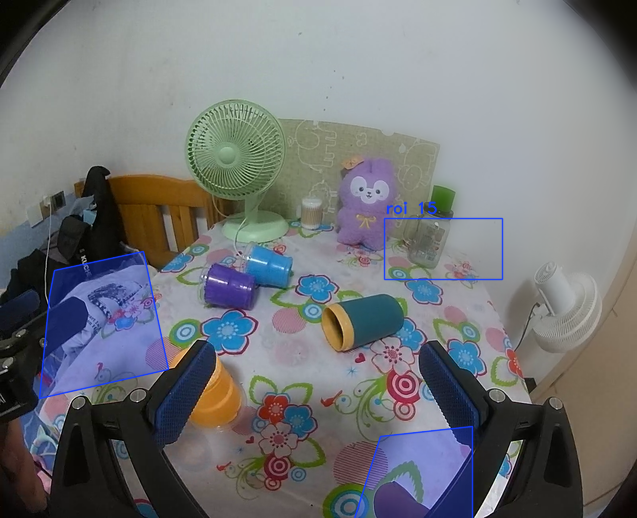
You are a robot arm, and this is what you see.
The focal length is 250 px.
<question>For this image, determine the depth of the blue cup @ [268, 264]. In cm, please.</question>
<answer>39.5 centimeters.</answer>
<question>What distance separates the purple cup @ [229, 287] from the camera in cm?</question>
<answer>34.2 centimeters.</answer>
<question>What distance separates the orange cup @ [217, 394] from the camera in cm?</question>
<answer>19.9 centimeters.</answer>
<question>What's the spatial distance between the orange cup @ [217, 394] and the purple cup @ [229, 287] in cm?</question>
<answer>17.4 centimeters.</answer>
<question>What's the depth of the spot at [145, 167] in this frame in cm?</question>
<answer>65.9 centimeters.</answer>
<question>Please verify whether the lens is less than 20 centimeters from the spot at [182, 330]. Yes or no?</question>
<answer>No.</answer>
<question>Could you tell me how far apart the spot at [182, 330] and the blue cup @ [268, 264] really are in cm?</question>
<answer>17.5 centimeters.</answer>
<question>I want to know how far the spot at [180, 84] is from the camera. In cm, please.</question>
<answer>49.2 centimeters.</answer>
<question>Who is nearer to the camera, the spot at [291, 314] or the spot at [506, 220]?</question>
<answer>The spot at [291, 314].</answer>
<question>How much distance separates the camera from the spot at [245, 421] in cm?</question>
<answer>22.7 centimeters.</answer>
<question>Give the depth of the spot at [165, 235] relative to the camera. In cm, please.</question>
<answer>79.1 centimeters.</answer>
